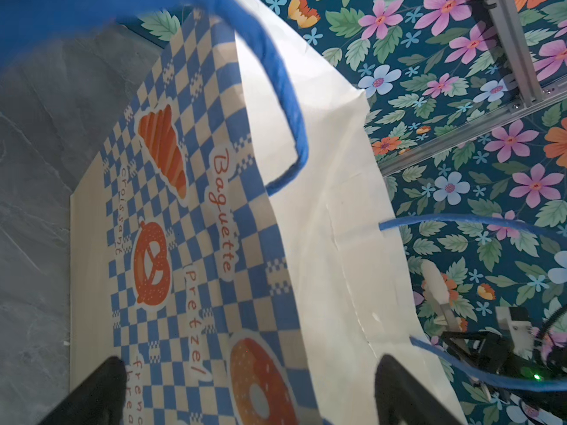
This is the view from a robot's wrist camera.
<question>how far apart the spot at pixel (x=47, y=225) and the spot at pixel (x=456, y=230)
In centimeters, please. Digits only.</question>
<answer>93.0</answer>
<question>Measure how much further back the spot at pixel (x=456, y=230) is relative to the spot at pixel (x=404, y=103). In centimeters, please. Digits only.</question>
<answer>13.4</answer>
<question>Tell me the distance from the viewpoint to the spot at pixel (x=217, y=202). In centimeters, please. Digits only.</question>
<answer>13.5</answer>
